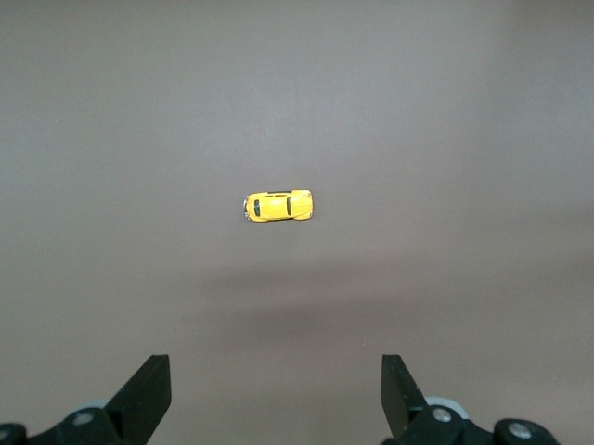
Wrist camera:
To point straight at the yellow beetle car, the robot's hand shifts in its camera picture up.
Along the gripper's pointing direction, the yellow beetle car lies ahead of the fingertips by 41.0 cm.
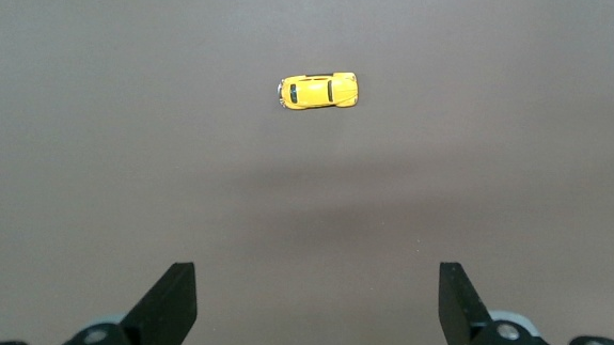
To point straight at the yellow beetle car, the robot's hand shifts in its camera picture up.
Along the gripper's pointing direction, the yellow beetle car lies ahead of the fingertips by 41.0 cm.
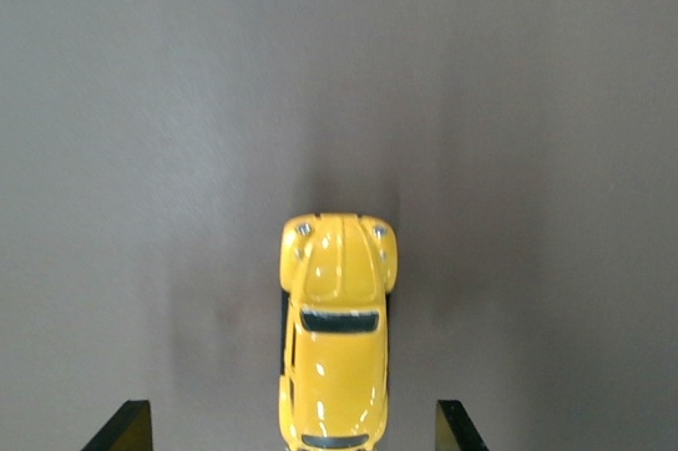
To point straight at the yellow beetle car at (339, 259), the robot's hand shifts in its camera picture up.
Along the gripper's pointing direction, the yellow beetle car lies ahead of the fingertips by 1.3 cm.
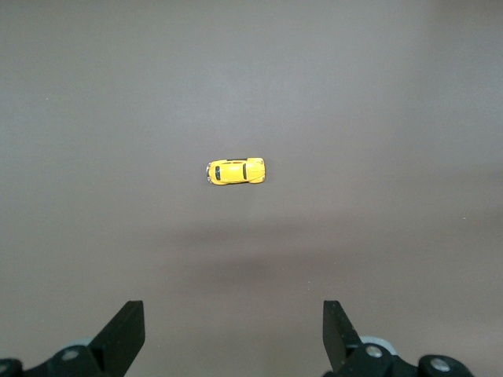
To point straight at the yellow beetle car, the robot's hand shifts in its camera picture up.
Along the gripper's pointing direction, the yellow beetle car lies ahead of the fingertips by 40.5 cm.
